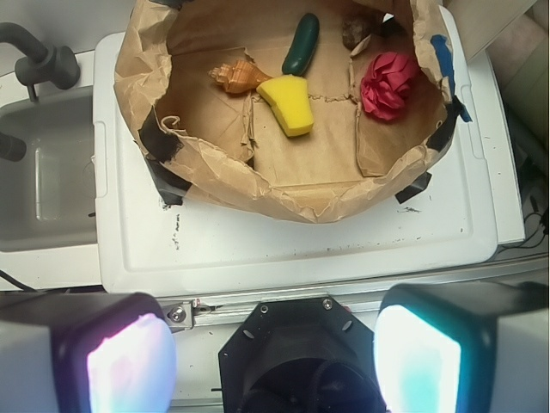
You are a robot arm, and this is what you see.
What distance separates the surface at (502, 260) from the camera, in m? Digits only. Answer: 0.288
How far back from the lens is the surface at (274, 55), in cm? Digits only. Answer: 30.0
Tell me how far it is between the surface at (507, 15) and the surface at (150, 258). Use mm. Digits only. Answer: 416
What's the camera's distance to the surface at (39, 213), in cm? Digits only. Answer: 38.5
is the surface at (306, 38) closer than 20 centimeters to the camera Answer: nope
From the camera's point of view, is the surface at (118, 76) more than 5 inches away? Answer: yep
